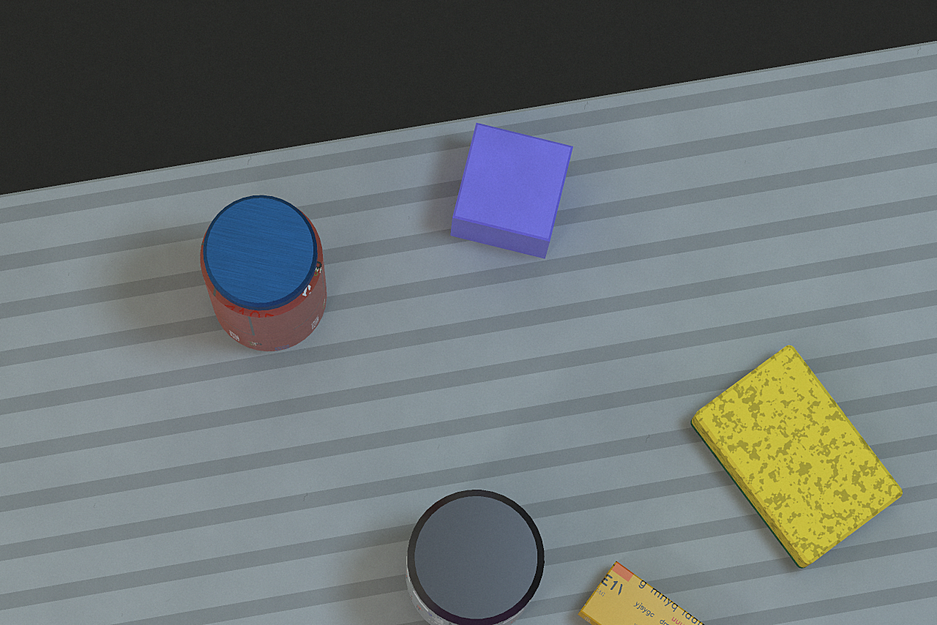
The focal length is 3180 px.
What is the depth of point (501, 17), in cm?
270.7
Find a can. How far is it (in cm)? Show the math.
Position in the image: (473, 560)
Edge pixels: (407, 557), (544, 557)
Span in pixels = 544 − 407 = 137 px
True span ≈ 7.3 cm
Distance = focal length × true span / span in pixels = 3180 × 7.3 / 137 = 169.4 cm
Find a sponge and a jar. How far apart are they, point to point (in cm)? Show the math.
Sponge: pixel (796, 457), depth ≈ 179.7 cm
Jar: pixel (264, 272), depth ≈ 169.2 cm
Gap across the image ≈ 31.1 cm
Depth gap = 179.7 − 169.2 = 10.5 cm
Straight-line distance = √(gap across the image² + depth gap²) = √(31.1² + 10.5²) = 32.8 cm
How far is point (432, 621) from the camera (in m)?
1.771
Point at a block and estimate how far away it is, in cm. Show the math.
Position in the image: (510, 190)
Edge pixels: (461, 178), (558, 202)
Span in pixels = √((558 − 461)² + (202 − 178)²) = 100 px
True span ≈ 5.6 cm
Distance = focal length × true span / span in pixels = 3180 × 5.6 / 100 = 178.1 cm
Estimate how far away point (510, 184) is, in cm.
179.5
